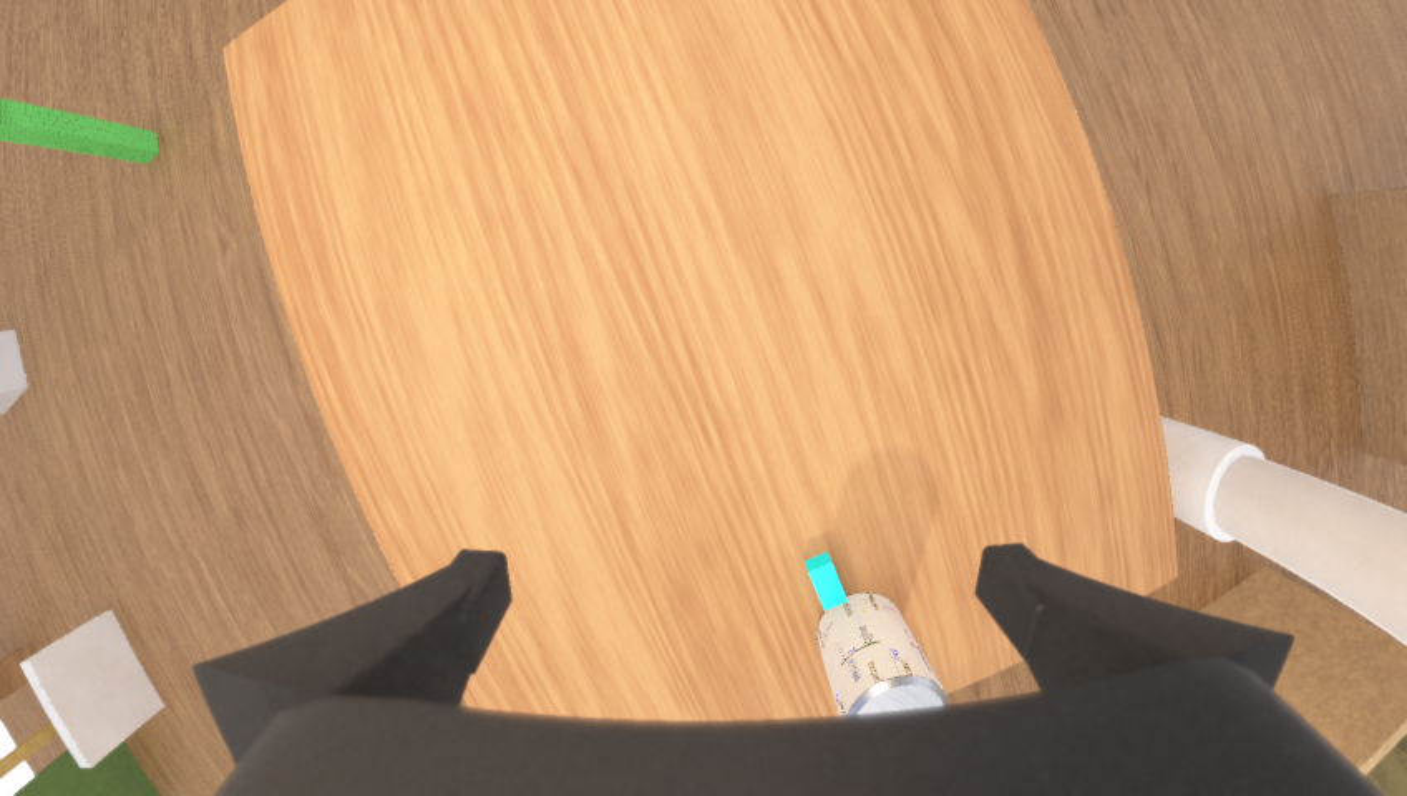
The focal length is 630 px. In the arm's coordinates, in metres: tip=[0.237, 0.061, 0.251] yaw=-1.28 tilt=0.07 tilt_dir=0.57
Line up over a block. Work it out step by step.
Block: at (825, 581)
Where the gripper would land: (723, 380)
Offset right in the picture ≈ 0.073 m
Offset up in the picture ≈ -0.138 m
Picture right, in the arm's axes = (cos(yaw), sin(yaw)) = (cos(-1.28), sin(-1.28)) = (0.287, -0.958)
Picture up, in the arm's axes = (-sin(yaw), cos(yaw)) = (0.958, 0.287)
Move = offset right × picture right + offset up × picture up = 0.073 × (0.287, -0.958) + (-0.138) × (0.958, 0.287) = (-0.111, -0.110) m
New position = tip + move = (0.237, 0.061) + (-0.111, -0.110) = (0.126, -0.049) m
Distance to move = √((-0.111)² + (-0.110)²) = 0.156 m
Lined up to begin with (within 0.02 m)? 0.156 ≥ 0.02, so no
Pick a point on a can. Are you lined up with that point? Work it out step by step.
Can: at (875, 659)
Where the gripper would land: (723, 380)
Offset right in the picture ≈ 0.093 m
Offset up in the picture ≈ -0.158 m
Picture right, in the arm's axes = (cos(yaw), sin(yaw)) = (cos(-1.28), sin(-1.28)) = (0.287, -0.958)
Picture up, in the arm's axes = (-sin(yaw), cos(yaw)) = (0.958, 0.287)
Move = offset right × picture right + offset up × picture up = 0.093 × (0.287, -0.958) + (-0.158) × (0.958, 0.287) = (-0.125, -0.134) m
New position = tip + move = (0.237, 0.061) + (-0.125, -0.134) = (0.112, -0.073) m
Distance to move = √((-0.125)² + (-0.134)²) = 0.183 m
Lined up (within 0.02 m)? 0.183 ≥ 0.02, so no
